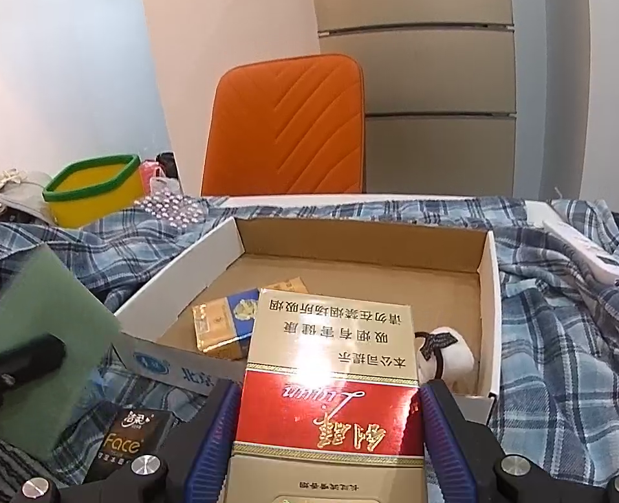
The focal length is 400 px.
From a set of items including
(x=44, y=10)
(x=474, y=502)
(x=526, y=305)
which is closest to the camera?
(x=474, y=502)

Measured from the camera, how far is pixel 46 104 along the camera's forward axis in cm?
220.0

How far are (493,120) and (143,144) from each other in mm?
2941

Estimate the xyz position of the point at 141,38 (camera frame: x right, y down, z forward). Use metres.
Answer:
(-1.447, -1.842, 2.837)

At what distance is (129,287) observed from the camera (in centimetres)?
34.2

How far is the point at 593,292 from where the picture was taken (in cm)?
23.5

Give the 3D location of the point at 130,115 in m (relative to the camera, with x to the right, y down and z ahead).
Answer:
(-1.478, -1.143, 2.927)

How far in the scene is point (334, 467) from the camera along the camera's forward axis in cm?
9.7

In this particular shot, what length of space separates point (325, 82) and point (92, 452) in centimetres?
60.7

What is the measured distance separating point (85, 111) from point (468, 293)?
3089mm

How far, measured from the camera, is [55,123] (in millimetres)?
2309

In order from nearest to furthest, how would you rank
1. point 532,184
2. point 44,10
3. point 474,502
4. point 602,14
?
point 474,502 → point 602,14 → point 532,184 → point 44,10

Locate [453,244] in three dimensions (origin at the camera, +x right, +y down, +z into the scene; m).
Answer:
(0.118, -0.007, 0.313)

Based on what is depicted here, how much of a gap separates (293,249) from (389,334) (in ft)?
0.800

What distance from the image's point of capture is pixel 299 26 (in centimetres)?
140.6

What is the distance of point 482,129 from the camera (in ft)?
3.159

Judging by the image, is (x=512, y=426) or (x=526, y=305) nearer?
(x=512, y=426)

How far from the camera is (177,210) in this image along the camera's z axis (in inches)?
19.11

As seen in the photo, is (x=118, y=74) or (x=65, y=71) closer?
(x=65, y=71)

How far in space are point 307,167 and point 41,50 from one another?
8.696 ft

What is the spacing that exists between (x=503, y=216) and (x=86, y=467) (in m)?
0.450

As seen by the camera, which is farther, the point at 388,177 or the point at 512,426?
the point at 388,177

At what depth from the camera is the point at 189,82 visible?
5.383ft
